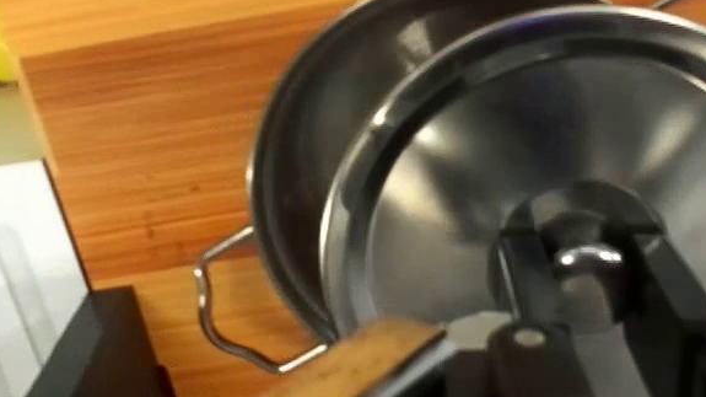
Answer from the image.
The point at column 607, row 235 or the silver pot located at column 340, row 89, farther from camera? the silver pot located at column 340, row 89
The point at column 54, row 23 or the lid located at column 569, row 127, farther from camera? the point at column 54, row 23
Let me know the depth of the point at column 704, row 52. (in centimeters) roughly 16.4 cm
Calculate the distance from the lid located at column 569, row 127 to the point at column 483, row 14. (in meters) roughly 0.038 m
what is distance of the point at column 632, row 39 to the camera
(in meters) roughly 0.166 m
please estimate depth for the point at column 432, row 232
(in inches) roughly 7.2 in
